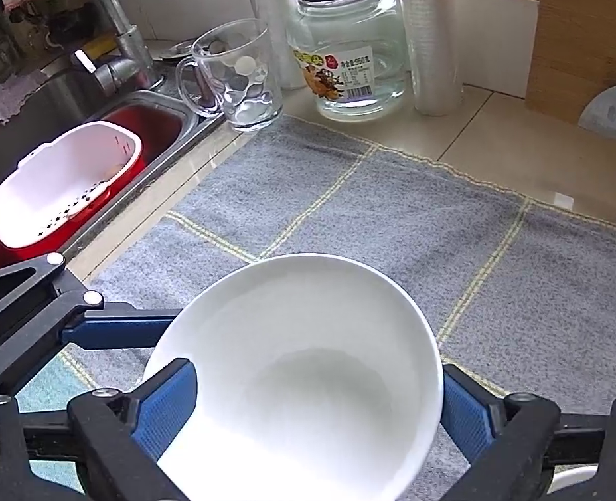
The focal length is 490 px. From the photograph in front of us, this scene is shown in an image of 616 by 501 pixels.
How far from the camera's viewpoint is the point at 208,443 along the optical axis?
149 mm

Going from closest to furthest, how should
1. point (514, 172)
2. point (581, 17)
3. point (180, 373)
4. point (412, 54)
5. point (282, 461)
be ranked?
1. point (180, 373)
2. point (282, 461)
3. point (581, 17)
4. point (514, 172)
5. point (412, 54)

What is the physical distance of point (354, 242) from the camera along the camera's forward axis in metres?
0.360

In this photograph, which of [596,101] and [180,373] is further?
[596,101]

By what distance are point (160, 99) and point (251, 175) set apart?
0.870ft

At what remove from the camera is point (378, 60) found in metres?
0.427

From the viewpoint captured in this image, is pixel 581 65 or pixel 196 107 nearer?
pixel 581 65

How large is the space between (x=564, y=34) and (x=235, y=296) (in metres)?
0.294

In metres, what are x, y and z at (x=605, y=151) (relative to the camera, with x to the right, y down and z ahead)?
(0.254, -0.086, 0.362)

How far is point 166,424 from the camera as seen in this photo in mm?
109

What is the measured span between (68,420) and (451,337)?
24.7cm

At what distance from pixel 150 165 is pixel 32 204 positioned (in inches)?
8.88

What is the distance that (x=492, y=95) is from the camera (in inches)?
17.65

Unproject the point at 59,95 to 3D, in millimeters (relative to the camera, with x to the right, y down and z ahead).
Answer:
(-508, -318, 885)

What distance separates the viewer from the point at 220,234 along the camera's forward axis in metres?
0.395

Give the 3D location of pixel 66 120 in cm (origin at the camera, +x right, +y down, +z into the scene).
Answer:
(-49.6, -26.8, 90.8)

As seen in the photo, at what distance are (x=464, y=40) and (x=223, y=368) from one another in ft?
1.333

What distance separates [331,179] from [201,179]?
0.129 m

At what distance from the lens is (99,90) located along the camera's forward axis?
611 mm

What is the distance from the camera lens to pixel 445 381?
0.124m

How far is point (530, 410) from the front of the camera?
86 millimetres

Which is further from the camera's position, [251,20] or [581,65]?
[251,20]

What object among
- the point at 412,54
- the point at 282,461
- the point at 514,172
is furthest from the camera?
the point at 412,54
